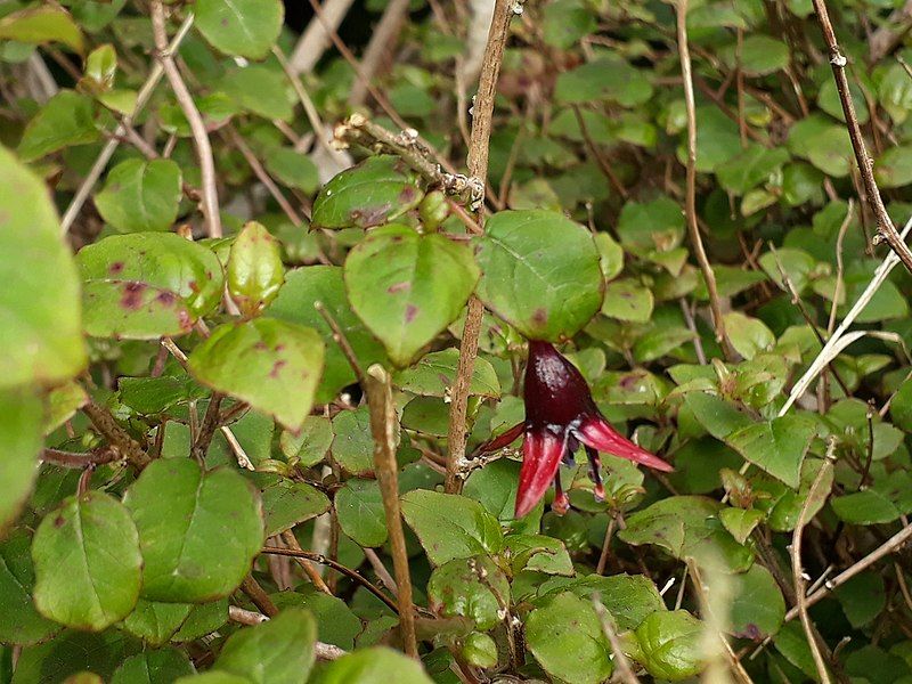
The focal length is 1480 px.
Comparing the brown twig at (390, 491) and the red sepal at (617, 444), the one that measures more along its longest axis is the brown twig.
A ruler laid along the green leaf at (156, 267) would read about 1.9 centimetres.
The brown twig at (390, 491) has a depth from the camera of 18.6 centimetres.
